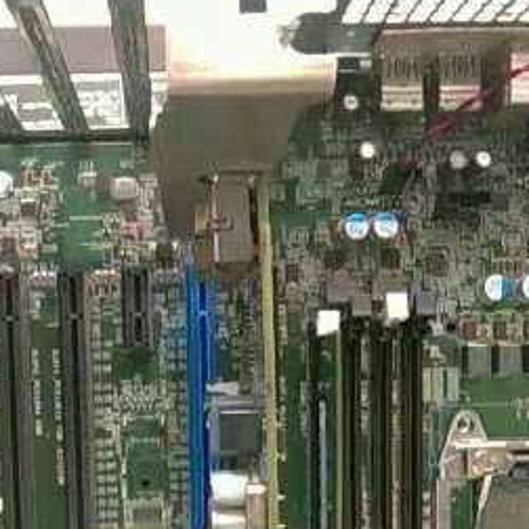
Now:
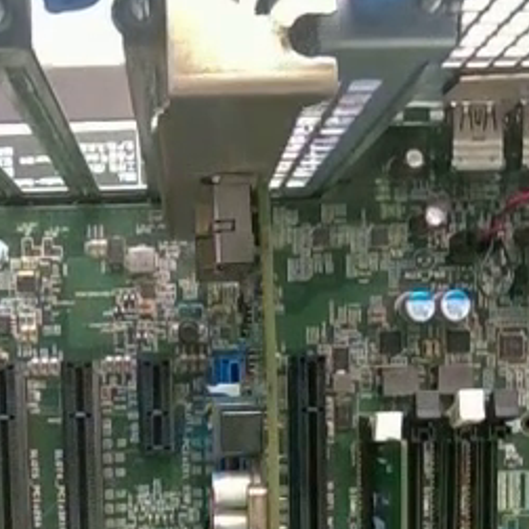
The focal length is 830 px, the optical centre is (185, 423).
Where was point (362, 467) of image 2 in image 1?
[310, 364]
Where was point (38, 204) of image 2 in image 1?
[38, 142]
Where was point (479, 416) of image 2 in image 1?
[404, 315]
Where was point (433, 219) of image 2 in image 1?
[366, 153]
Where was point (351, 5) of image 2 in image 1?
out of view
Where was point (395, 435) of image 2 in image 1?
[333, 328]
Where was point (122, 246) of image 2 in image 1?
[109, 177]
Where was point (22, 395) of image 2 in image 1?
[24, 303]
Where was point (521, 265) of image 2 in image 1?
[441, 193]
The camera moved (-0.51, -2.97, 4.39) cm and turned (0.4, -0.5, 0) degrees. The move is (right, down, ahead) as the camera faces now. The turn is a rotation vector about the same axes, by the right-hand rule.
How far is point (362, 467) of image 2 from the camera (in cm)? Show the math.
Match in image 1: (310, 364)
Lens distortion: small
Without the rotation = (310, 364) rotated by (-0.4, 0.5, 0) degrees = (317, 370)
Parallax in y = 370 - 467 = -97 px
Pixels from centre = 370 - 423 = -53 px
Depth = (focal length * move down - pixels from centre * move ahead) / parallax = (830 * (-2.97) - (-53) * 4.39) / (-97) = (-2465.1 - (-232.67)) / (-97) = -2232.43 / (-97) = 23.0 cm
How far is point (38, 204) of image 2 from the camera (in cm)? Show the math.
Match in image 1: (38, 142)
Lens distortion: small
Without the rotation = (38, 142) rotated by (-0.4, 0.5, 0) degrees = (46, 149)
Parallax in y = 149 - 204 = -55 px
Pixels from centre = 149 - 423 = -274 px
Depth = (focal length * move down - pixels from centre * move ahead) / parallax = (830 * (-2.97) - (-274) * 4.39) / (-55) = (-2465.1 - (-1202.86)) / (-55) = -1262.24 / (-55) = 22.9 cm
